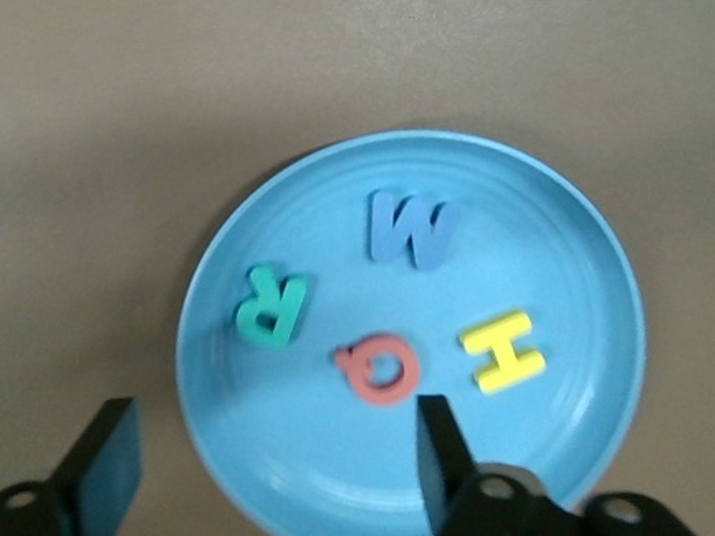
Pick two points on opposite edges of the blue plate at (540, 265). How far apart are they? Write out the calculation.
Actual size: about 19.7 cm
Opposite edges: (185, 421), (628, 263)
Size in pixels = sqrt((628 - 185)^2 + (421 - 263)^2) = 470 px
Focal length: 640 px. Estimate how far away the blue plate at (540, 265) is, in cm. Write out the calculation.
Distance from the camera = focal length * actual size / size in pixels = 640 * 19.7 / 470 = 26.8 cm
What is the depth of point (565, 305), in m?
0.282
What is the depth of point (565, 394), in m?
0.288
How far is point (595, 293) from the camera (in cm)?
27.8
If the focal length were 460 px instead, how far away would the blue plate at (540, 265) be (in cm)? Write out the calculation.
Distance from the camera = focal length * actual size / size in pixels = 460 * 19.7 / 470 = 19.3 cm
